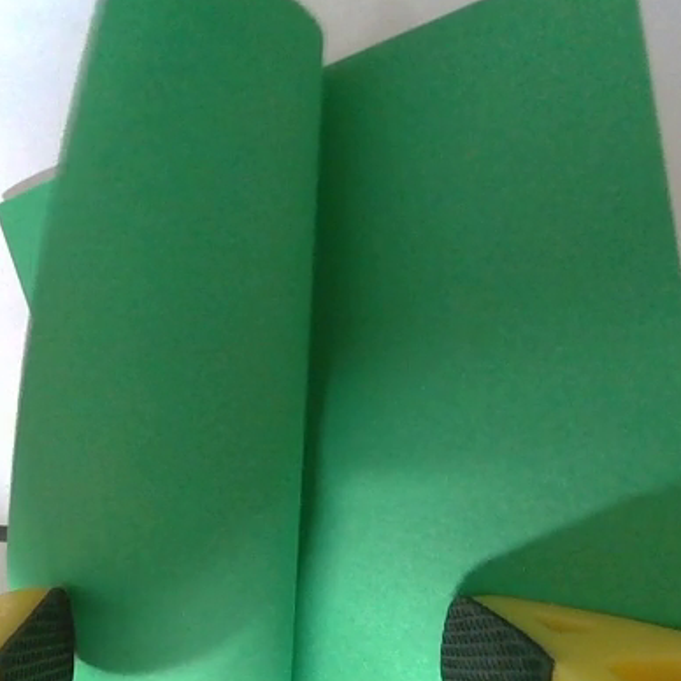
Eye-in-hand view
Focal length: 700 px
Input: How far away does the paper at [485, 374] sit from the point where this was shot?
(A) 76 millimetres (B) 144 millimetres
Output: (A) 76 millimetres
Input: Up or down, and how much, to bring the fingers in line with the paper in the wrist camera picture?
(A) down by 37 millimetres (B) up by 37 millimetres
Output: (B) up by 37 millimetres
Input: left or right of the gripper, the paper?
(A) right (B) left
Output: (A) right
